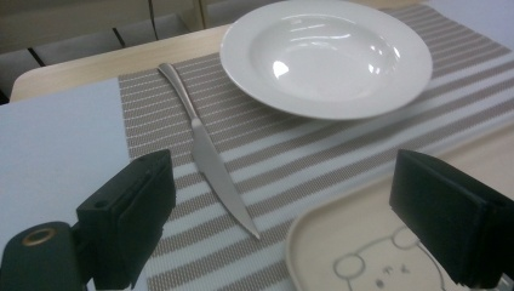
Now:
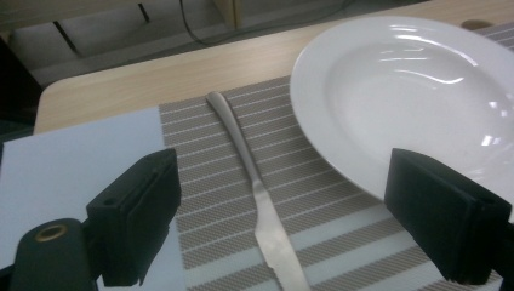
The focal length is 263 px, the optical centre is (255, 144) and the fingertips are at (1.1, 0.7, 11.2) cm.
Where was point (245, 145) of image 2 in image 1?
[188, 98]
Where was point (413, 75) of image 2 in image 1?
[315, 38]
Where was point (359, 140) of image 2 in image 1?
[279, 85]
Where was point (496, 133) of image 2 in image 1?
[376, 66]
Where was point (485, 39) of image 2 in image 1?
[360, 4]
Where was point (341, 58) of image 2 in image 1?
[261, 32]
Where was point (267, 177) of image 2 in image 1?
[204, 117]
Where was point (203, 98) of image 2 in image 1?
[155, 69]
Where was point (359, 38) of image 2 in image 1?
[273, 16]
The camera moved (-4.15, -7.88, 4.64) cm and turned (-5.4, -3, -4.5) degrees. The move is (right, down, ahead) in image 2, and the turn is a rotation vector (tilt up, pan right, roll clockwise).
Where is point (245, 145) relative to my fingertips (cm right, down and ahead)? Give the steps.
Same point in image 1: (188, 98)
Lens distortion: small
Corrected for the turn = (188, 98) rotated by (5.4, 3, 4.5) degrees = (206, 68)
Shift in y = 68 − 145 = -77 px
Pixels from centre = 68 − 144 = -76 px
Depth = (focal length × move down − pixels from centre × move ahead) / shift = (263 × (-7.88) − (-76) × 4.64) / (-77) = (-2072.44 − (-352.64)) / (-77) = -1719.8 / (-77) = 22.3 cm
Right of the camera = (x − centre x) × depth / focal length = (245 − 255) × 22.3 / 263 = -0.8 cm
Down from the camera = (y − centre y) × depth / focal length = (145 − 144) × 22.3 / 263 = 0.1 cm
Offset = (right, down, depth) − fingertips = (-0.8, 0.1, 22.3) − (1.1, 0.7, 11.2) = (-1.9, -0.6, 11.1) cm
Is that point where the fingertips would close? no
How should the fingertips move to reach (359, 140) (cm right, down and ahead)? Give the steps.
Same point in image 1: (279, 85)
Lens distortion: small
Corrected for the turn = (279, 85) rotated by (5.4, 3, 4.5) degrees = (299, 61)
Shift in y = 61 − 140 = -79 px
Pixels from centre = 61 − 144 = -83 px
Depth = (focal length × move down − pixels from centre × move ahead) / shift = (263 × (-7.88) − (-83) × 4.64) / (-79) = (-2072.44 − (-385.12)) / (-79) = -1687.32 / (-79) = 21.4 cm
Right of the camera = (x − centre x) × depth / focal length = (359 − 255) × 21.4 / 263 = 8.5 cm
Down from the camera = (y − centre y) × depth / focal length = (140 − 144) × 21.4 / 263 = -0.3 cm
Offset = (right, down, depth) − fingertips = (8.5, -0.3, 21.4) − (1.1, 0.7, 11.2) = (7.4, -1.0, 10.2) cm
Is that point where the fingertips would close? no
